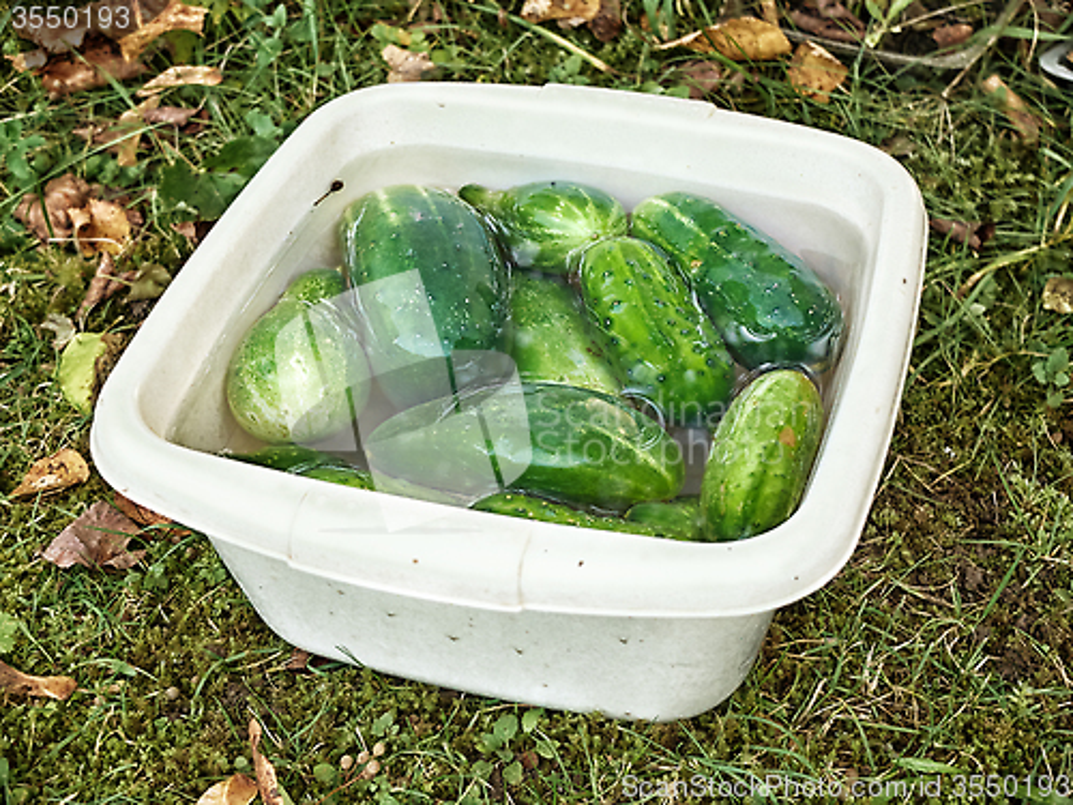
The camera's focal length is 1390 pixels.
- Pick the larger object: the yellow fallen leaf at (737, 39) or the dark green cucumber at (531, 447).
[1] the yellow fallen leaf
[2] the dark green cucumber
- [2] the dark green cucumber
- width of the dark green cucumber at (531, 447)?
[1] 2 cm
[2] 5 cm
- [2] 5 cm
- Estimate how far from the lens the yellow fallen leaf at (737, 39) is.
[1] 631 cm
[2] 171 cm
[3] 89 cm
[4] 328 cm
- [3] 89 cm
